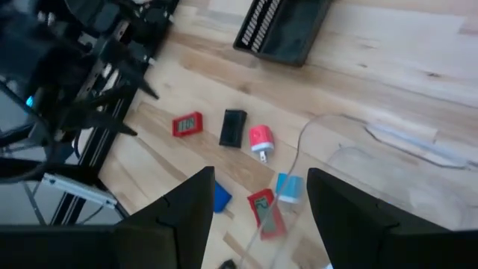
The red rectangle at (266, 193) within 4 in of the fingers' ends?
nope

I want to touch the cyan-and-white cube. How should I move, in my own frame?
The cyan-and-white cube is 2.2 in right, 4.6 in down and 6.5 in forward.

